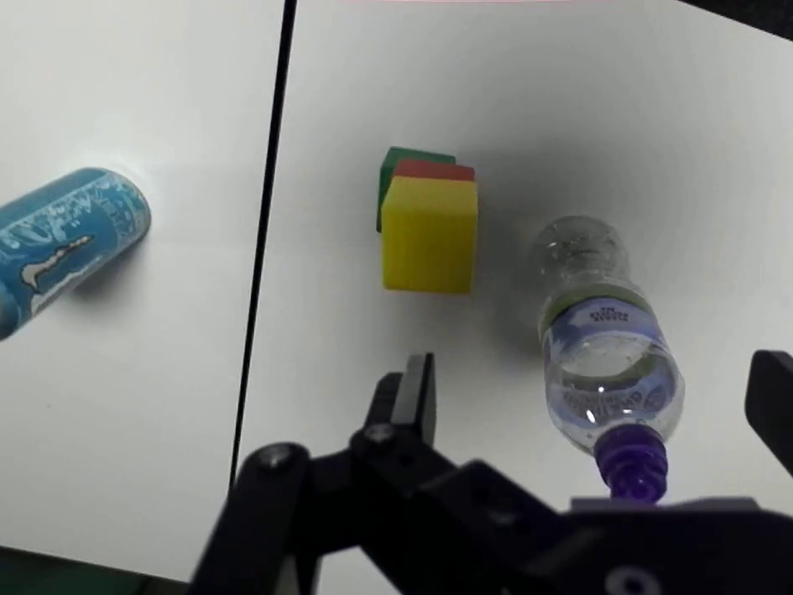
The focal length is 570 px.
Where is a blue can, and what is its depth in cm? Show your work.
Position in the image: (54, 242)
Endpoints: (11, 201), (57, 298)
Span in pixels = √((57 - 11)² + (298 - 201)²) = 107 px
Real span ≈ 6.8 cm
Distance = focal length · real span / span in pixels = 570 · 6.8 / 107 = 36.2 cm
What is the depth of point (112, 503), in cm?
64.0
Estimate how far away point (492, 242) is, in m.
0.465
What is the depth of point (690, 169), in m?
0.432
